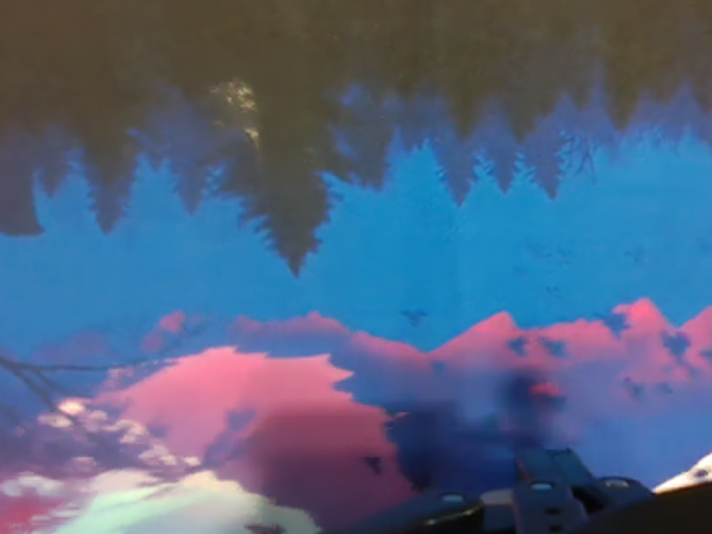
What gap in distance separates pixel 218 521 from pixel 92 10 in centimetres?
25.0

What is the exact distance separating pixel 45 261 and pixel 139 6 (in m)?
0.127

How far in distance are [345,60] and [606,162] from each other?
0.142 m

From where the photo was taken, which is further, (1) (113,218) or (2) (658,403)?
(2) (658,403)

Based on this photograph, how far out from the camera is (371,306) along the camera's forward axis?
421 mm

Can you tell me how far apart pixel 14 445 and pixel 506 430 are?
237mm

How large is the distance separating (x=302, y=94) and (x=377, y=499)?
0.204 metres

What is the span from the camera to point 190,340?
1.355ft

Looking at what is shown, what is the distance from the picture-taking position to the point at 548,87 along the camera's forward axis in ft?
1.398

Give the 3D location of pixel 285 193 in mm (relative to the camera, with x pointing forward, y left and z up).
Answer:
(416, 34, 36)

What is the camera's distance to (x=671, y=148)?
1.421ft

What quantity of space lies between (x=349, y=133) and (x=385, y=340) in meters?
0.104

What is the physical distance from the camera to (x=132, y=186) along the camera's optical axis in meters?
0.409

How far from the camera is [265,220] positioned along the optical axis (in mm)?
415

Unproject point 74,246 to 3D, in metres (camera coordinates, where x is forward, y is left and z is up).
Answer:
(0.407, 0.132, 0.010)

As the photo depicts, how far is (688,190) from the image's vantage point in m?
0.435

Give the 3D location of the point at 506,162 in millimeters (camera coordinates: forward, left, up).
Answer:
(426, -76, 53)

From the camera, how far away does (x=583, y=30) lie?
1.399 ft

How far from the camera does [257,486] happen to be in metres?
0.418
